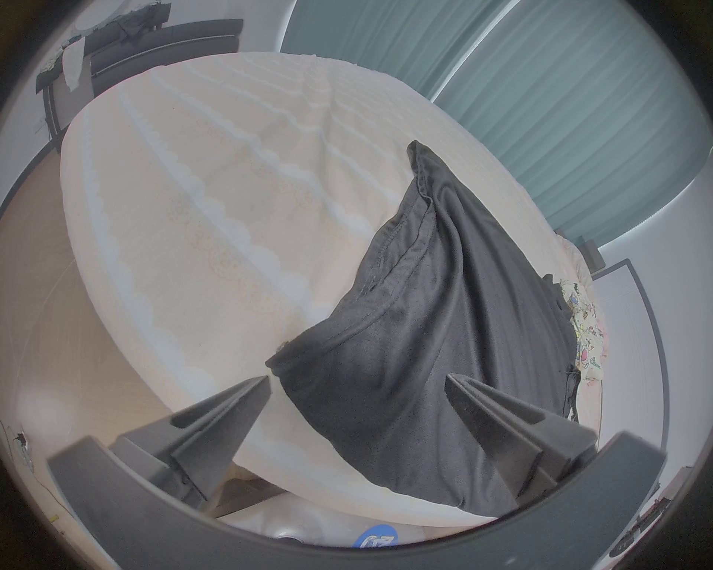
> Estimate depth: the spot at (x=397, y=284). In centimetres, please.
14.1 cm
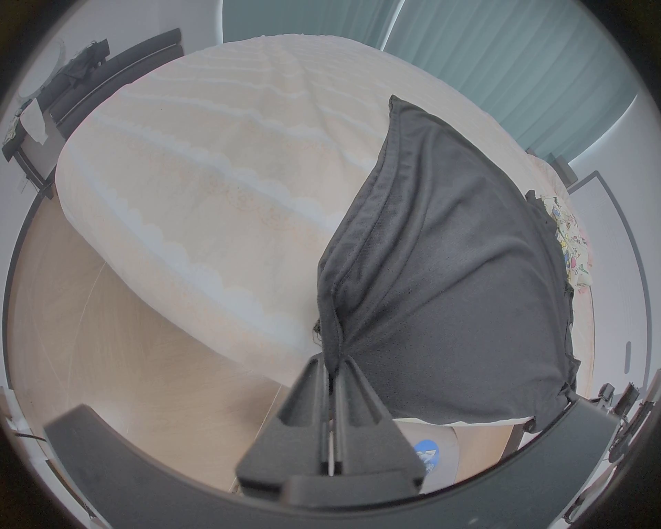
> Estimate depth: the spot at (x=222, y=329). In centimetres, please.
9.5 cm
